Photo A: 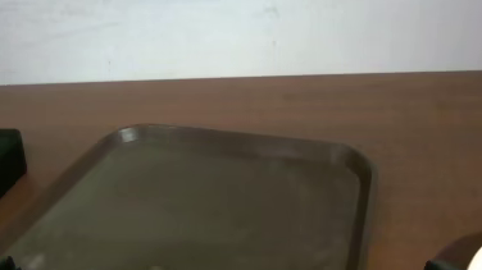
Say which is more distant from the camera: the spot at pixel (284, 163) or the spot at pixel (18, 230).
the spot at pixel (284, 163)

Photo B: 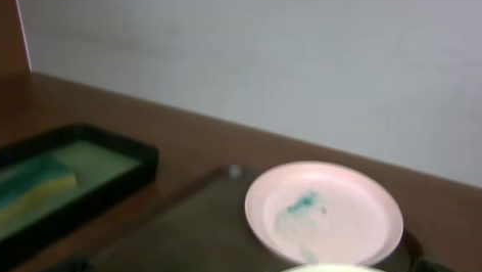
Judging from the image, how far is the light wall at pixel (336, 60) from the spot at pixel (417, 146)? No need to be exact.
~210 millimeters

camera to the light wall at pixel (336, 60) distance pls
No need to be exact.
~600 millimeters

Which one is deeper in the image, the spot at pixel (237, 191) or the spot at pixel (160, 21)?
the spot at pixel (160, 21)

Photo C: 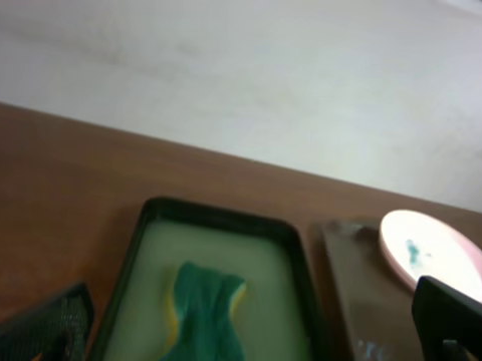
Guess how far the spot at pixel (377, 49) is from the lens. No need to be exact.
~576 millimeters

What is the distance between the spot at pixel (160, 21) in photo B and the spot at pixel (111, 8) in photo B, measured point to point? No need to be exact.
~143 millimeters

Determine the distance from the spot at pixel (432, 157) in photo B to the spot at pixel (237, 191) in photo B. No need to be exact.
~359 millimeters

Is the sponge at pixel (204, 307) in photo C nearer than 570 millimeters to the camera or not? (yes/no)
yes

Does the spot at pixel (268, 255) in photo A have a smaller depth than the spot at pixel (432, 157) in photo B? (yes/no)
yes

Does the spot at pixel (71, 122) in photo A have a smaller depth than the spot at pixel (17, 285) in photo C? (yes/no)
no

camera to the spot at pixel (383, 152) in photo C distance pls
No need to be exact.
~674 millimeters

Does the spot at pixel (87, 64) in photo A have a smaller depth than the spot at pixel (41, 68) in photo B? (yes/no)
yes

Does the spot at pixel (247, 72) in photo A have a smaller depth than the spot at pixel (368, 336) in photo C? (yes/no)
no

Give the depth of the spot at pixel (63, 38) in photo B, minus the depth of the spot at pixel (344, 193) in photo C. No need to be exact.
262 millimeters

